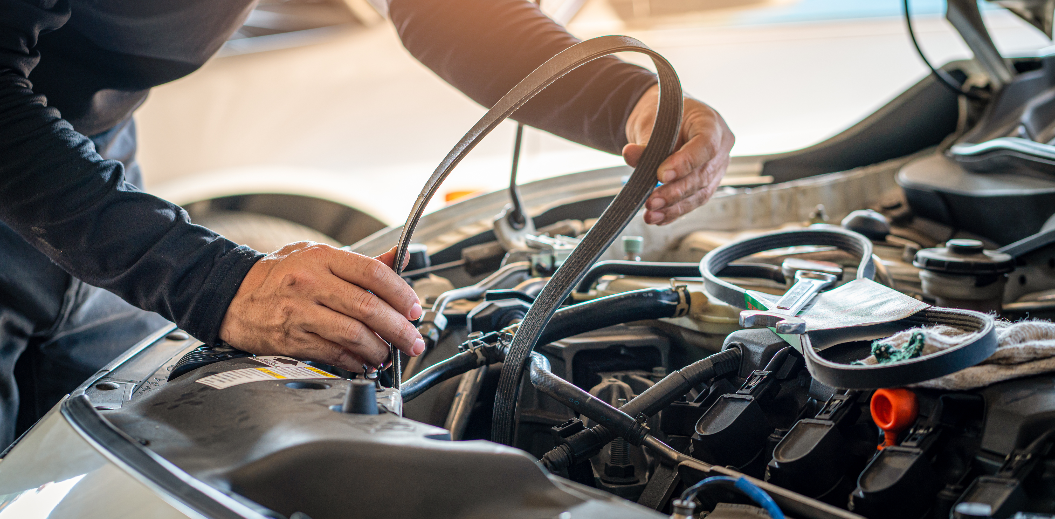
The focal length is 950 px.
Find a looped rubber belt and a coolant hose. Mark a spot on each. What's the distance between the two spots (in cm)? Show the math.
Looped rubber belt: pixel (598, 229), depth ≈ 67.4 cm
Coolant hose: pixel (567, 328), depth ≈ 73.2 cm
Gap in the image plane ≈ 7.7 cm
Depth gap = 73.2 − 67.4 = 5.8 cm
Total distance = √(gap in the image plane² + depth gap²) = √(7.7² + 5.8²) = 9.6 cm
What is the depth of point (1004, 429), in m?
0.495
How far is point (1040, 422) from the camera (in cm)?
48.4
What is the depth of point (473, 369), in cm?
73.2
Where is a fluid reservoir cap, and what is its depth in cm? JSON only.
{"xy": [963, 258], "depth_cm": 84.5}
